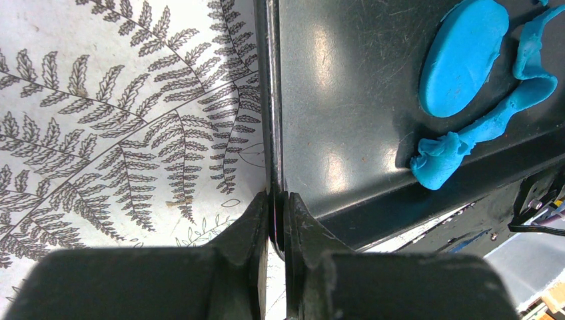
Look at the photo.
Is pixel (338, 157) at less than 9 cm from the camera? No
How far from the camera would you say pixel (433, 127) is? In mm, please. 186
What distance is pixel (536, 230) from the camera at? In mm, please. 327
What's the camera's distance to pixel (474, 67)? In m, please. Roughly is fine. 0.17
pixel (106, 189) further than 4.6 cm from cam Yes
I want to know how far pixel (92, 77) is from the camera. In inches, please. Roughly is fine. 4
